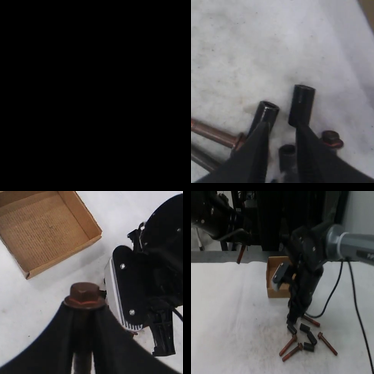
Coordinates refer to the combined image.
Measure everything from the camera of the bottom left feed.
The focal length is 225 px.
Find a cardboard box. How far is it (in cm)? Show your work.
Position in the image: (42, 223)
Endpoints: (1, 240), (79, 197)
Size in pixels = √((79 - 1)² + (240 - 197)²) = 89 px
Actual size ≈ 16.5 cm
Depth = focal length · actual size / size in pixels = 225 · 16.5 / 89 = 41.7 cm
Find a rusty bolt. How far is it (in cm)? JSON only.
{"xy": [84, 294], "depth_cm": 10.4}
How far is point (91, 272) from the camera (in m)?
0.424
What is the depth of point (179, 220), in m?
0.190
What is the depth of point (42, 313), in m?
0.368
